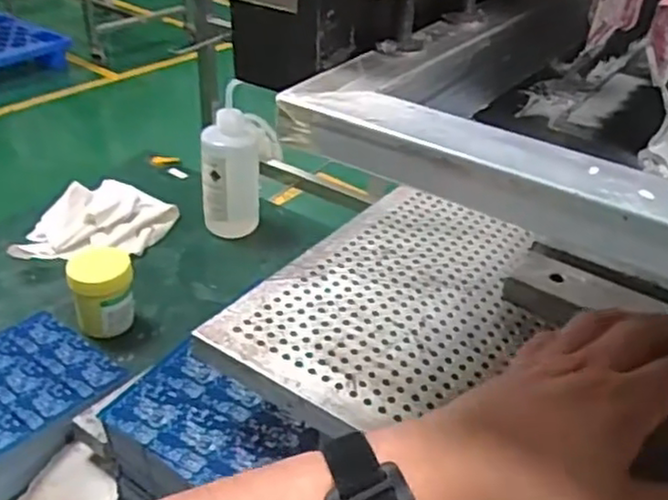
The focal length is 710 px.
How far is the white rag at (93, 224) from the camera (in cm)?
93.0
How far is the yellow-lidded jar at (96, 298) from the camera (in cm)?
75.4
